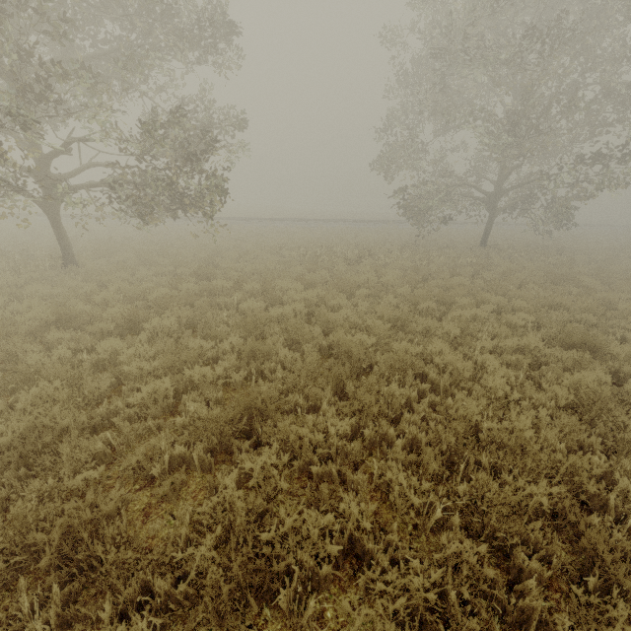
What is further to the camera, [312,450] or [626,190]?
[626,190]

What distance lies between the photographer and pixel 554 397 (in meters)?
5.32

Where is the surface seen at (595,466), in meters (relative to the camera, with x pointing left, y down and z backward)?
(-3.34, 1.80, -3.76)

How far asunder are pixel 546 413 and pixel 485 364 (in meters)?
1.75

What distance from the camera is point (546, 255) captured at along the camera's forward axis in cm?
1733

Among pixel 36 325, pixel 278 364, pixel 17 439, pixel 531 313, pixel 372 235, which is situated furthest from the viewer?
pixel 372 235

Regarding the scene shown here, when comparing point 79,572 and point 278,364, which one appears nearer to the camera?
point 79,572

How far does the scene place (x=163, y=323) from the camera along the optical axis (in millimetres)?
7047

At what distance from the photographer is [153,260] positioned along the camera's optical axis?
14.2 m

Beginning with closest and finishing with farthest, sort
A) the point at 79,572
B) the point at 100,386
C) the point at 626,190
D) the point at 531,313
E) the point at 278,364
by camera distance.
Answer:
the point at 79,572 → the point at 100,386 → the point at 278,364 → the point at 531,313 → the point at 626,190

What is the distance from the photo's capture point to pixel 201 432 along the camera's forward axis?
4176 millimetres

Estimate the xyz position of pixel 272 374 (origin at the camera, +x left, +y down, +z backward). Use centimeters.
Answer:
(84, 115, -618)

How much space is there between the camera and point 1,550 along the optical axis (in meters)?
2.95

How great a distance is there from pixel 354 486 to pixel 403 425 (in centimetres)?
115

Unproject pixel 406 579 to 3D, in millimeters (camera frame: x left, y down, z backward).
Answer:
(-698, 2018, -2414)

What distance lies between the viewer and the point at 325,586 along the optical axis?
2.87 meters

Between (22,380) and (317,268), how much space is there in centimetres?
972

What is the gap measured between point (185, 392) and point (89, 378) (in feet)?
4.93

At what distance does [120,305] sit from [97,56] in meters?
10.2

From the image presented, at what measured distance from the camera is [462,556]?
2.80m

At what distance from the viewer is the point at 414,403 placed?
512cm

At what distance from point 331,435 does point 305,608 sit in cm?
187
